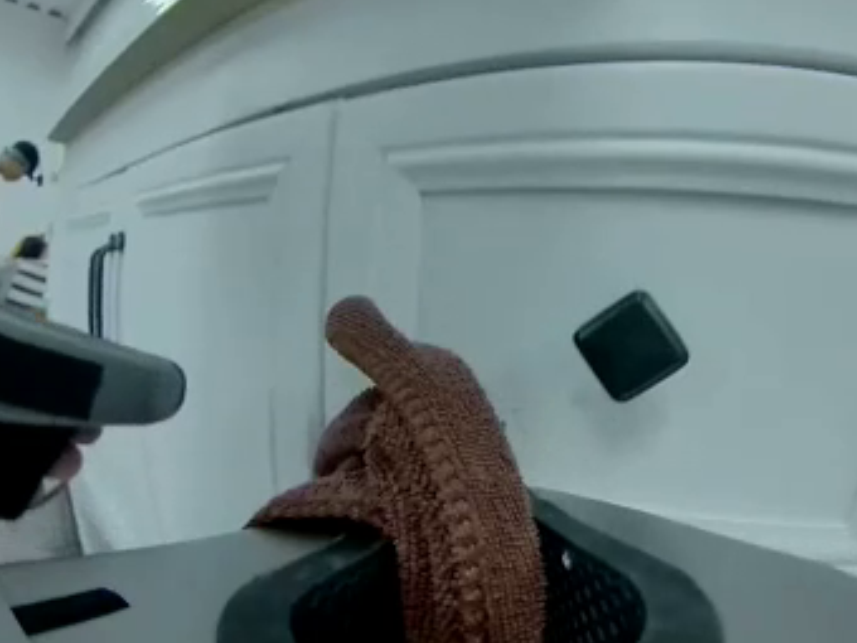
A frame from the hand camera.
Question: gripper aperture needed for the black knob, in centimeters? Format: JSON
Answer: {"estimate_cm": 2.9}

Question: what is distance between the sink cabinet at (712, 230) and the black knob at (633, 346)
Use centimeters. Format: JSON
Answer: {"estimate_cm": 5.0}

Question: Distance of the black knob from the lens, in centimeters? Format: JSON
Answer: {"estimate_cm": 11.4}

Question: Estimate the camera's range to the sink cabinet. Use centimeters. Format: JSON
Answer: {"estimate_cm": 11.7}

